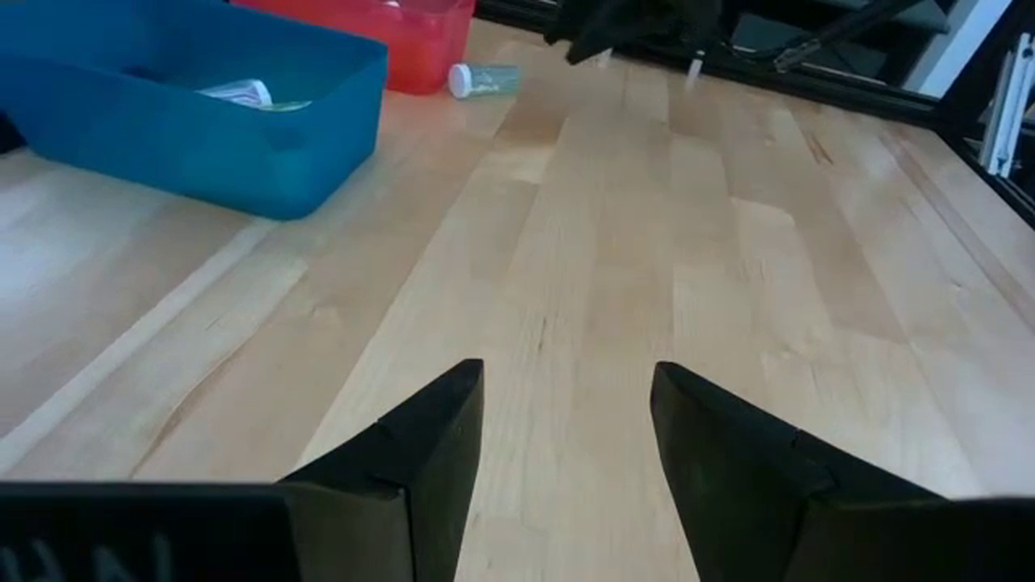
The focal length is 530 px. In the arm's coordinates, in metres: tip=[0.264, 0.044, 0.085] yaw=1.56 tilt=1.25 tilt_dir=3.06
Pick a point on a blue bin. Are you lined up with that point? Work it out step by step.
Blue bin: pixel (214, 144)
Where the gripper would land if lowered vertically: (500, 581)
Gap right in the image ≈ -0.158 m
Gap up in the image ≈ 0.177 m
Image right, in the arm's axes = (cos(yaw), sin(yaw)) = (cos(1.56), sin(1.56)) = (0.011, 1.000)
Image up, in the arm's axes = (-sin(yaw), cos(yaw)) = (-1.000, 0.011)
Move = gap right · image right + gap up · image up = -0.158 · (0.011, 1.000) + 0.177 · (-1.000, 0.011) = (-0.179, -0.156) m
Target = tip + move = (0.264, 0.044) + (-0.179, -0.156) = (0.085, -0.112) m
Distance to move = √((-0.179)² + (-0.156)²) = 0.237 m
Lined up (within 0.02 m)? 0.237 ≥ 0.02, so no
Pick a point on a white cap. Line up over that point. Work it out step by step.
White cap: pixel (461, 81)
Where the gripper would land if lowered vertically: (500, 581)
Gap right in the image ≈ -0.051 m
Gap up in the image ≈ 0.386 m
Image right, in the arm's axes = (cos(yaw), sin(yaw)) = (cos(1.56), sin(1.56)) = (0.011, 1.000)
Image up, in the arm's axes = (-sin(yaw), cos(yaw)) = (-1.000, 0.011)
Move = gap right · image right + gap up · image up = -0.051 · (0.011, 1.000) + 0.386 · (-1.000, 0.011) = (-0.387, -0.047) m
Target = tip + move = (0.264, 0.044) + (-0.387, -0.047) = (-0.123, -0.003) m
Distance to move = √((-0.387)² + (-0.047)²) = 0.390 m
Already lined up (within 0.02 m)? 0.390 ≥ 0.02, so no
